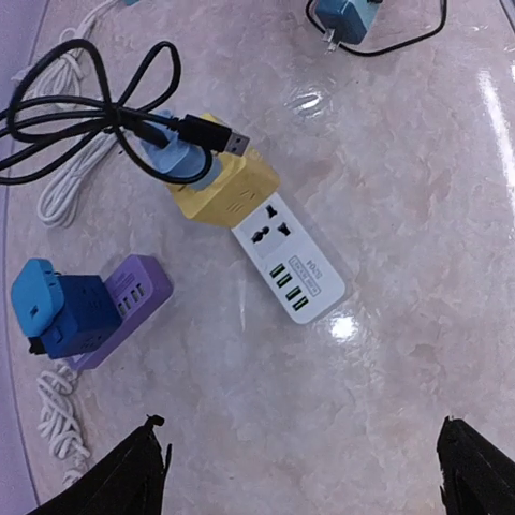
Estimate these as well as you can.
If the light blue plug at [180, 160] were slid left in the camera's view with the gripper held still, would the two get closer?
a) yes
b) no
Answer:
b) no
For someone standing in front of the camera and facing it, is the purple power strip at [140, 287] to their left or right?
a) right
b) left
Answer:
a) right
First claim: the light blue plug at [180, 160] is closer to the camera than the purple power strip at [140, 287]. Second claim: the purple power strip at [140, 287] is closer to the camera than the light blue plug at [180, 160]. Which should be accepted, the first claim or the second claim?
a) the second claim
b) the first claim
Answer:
b) the first claim
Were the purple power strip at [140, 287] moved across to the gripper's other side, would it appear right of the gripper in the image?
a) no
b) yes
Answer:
b) yes
